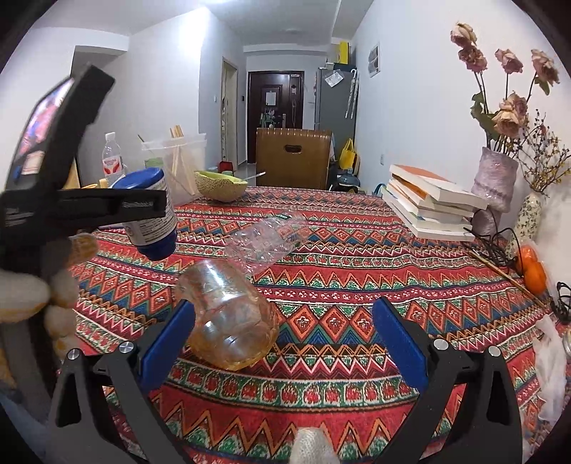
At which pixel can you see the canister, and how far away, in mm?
(152, 231), 191 mm

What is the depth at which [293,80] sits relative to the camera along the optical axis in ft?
12.302

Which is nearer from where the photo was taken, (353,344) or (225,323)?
(225,323)

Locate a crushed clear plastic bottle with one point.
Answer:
[264, 238]

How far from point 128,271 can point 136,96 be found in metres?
3.207

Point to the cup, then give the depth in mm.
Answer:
(228, 314), 152 mm

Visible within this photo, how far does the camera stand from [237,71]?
3197mm

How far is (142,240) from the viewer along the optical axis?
7.46 inches

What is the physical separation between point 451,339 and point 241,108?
185.17 inches

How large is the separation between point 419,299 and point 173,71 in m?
3.170

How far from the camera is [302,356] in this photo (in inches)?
7.57

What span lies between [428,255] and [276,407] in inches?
14.06

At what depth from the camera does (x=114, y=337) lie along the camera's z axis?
0.582ft

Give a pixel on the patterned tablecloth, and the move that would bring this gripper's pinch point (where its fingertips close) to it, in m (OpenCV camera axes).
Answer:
[338, 271], offset (0.079, 0.015, 0.182)

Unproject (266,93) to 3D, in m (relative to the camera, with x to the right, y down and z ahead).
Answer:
(-0.381, -3.031, 3.939)

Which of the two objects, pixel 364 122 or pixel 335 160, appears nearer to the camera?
pixel 364 122

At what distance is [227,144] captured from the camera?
11.545 ft

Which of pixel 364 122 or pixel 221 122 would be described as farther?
pixel 221 122

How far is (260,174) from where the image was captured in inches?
43.18

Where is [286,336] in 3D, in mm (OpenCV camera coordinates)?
(2, 104, 213)

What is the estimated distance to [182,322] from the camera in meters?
0.095
